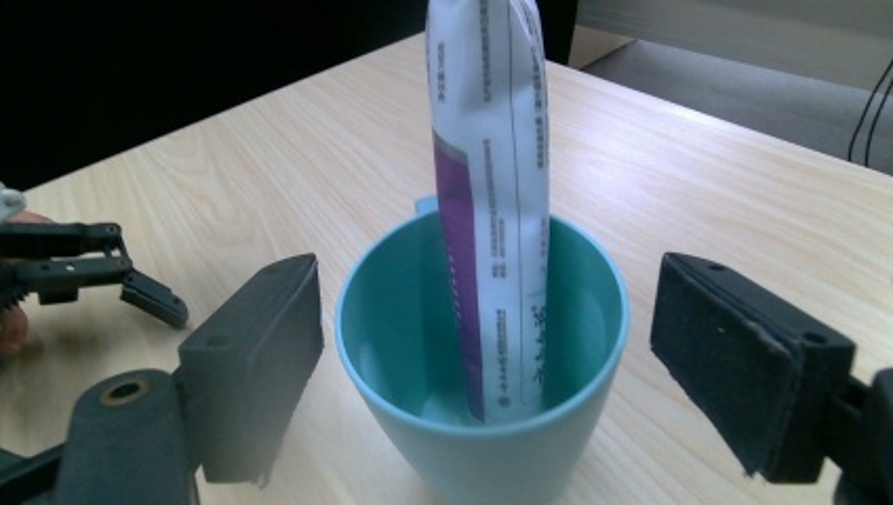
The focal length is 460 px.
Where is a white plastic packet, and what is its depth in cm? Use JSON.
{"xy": [485, 34], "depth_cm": 12.2}
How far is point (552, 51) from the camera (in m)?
1.283
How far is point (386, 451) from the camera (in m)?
0.209
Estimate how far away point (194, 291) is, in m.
0.303
